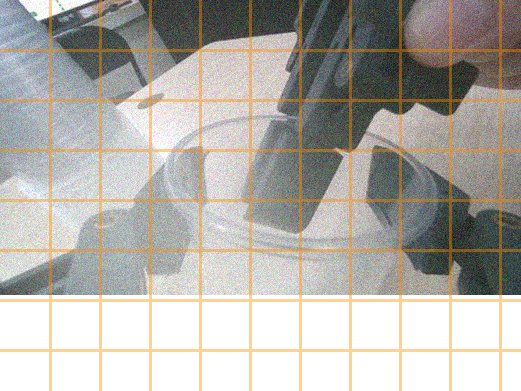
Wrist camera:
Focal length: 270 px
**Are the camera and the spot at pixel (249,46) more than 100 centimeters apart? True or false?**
False.

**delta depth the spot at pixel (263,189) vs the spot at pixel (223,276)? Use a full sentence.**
In this image, the spot at pixel (263,189) is behind the spot at pixel (223,276) by roughly 2.7 centimeters.

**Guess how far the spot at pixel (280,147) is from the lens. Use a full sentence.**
The scene depth at the spot at pixel (280,147) is 9.0 centimeters.

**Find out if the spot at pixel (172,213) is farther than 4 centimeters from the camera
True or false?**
True.

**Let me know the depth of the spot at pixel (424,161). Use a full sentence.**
By my estimate, the spot at pixel (424,161) is 19.5 centimeters from the camera.

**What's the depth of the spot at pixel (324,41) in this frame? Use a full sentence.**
From the lens, the spot at pixel (324,41) is about 11.0 centimeters away.

